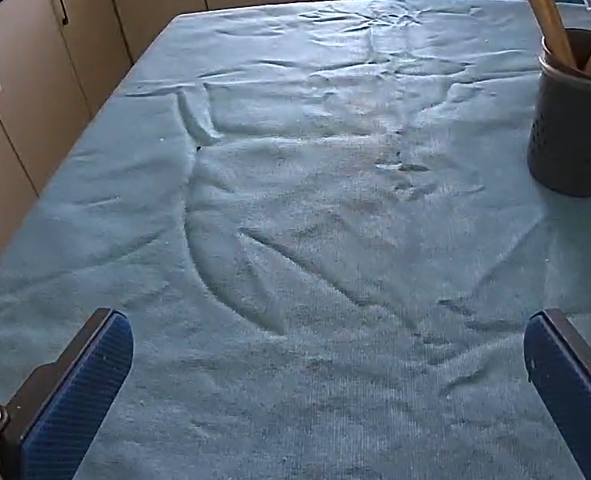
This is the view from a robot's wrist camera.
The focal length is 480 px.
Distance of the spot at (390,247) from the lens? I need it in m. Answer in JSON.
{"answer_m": 0.30}

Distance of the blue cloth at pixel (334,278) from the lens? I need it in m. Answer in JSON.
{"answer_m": 0.29}

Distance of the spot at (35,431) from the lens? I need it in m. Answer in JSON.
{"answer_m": 0.07}

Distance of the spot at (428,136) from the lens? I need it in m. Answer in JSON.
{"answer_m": 0.37}

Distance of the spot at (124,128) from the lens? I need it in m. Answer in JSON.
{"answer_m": 0.44}

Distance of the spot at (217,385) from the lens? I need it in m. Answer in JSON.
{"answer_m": 0.25}

